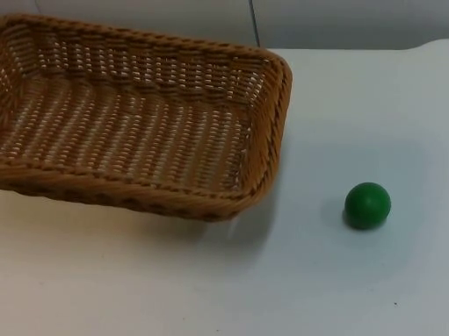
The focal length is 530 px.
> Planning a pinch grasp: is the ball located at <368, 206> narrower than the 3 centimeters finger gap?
No
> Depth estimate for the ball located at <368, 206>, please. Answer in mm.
Depth: 497 millimeters.
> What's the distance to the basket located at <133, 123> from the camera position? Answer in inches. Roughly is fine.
Around 24 inches.
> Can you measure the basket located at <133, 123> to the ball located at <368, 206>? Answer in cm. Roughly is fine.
Close to 28 centimeters.
